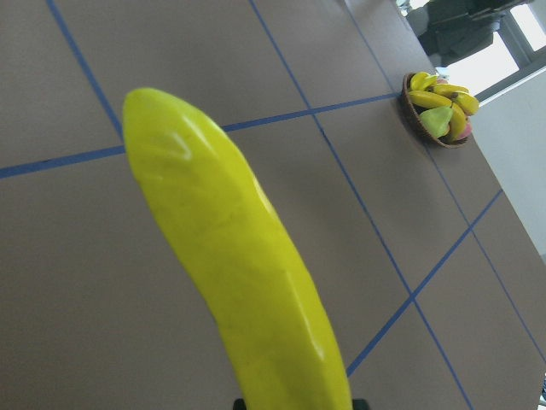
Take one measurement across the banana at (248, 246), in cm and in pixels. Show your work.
Actual size ≈ 4.0 cm
Opposite edges: (190, 275), (284, 229)
Apparent size = √((284 - 190)² + (275 - 229)²) = 105 px
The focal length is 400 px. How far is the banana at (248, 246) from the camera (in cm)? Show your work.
Distance = focal length × actual size / apparent size = 400 × 4.0 / 105 = 15.2 cm
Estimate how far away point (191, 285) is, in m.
0.465
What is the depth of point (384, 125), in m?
0.941
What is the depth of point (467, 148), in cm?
125.7
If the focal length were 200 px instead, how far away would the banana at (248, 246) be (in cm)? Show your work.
Distance = focal length × actual size / apparent size = 200 × 4.0 / 105 = 7.6 cm
